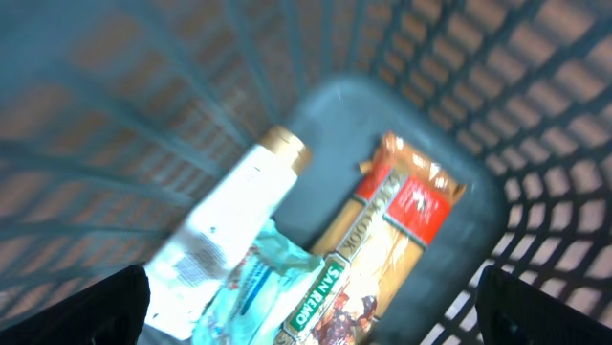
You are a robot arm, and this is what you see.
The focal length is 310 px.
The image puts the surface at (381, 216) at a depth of 0.279 meters.
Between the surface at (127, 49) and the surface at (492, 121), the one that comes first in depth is the surface at (127, 49).
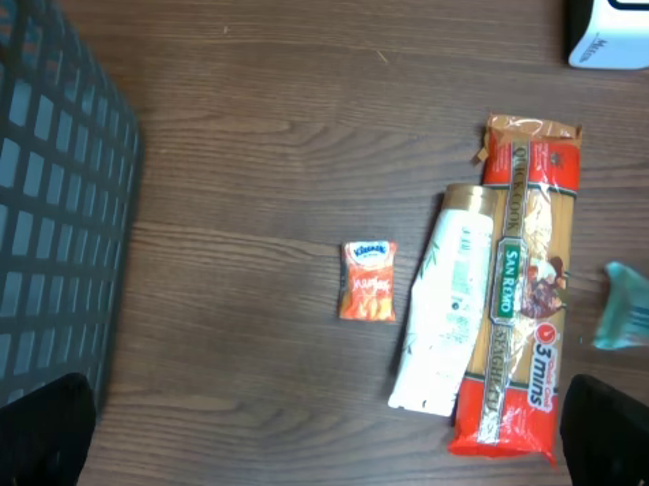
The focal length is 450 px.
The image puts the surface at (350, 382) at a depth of 0.425 meters.
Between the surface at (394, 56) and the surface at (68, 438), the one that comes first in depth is the surface at (68, 438).
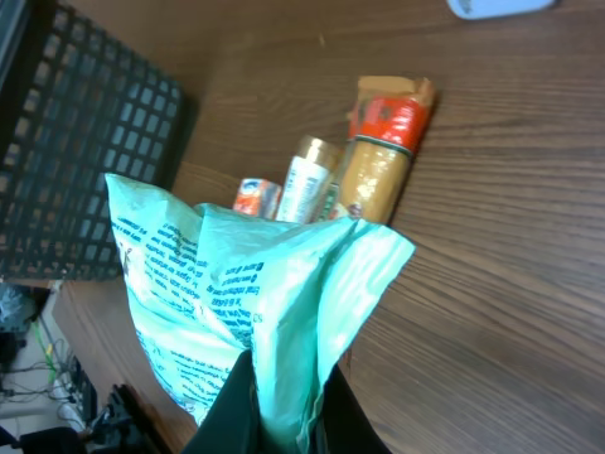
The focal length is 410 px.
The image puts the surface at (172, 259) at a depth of 0.105 meters.
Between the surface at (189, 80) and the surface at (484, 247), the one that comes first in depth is the surface at (484, 247).
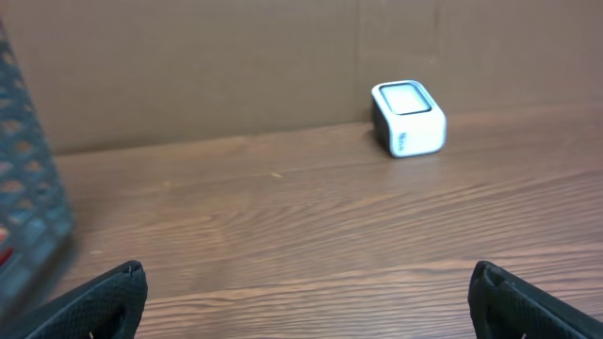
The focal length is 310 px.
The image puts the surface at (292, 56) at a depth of 0.563 meters.
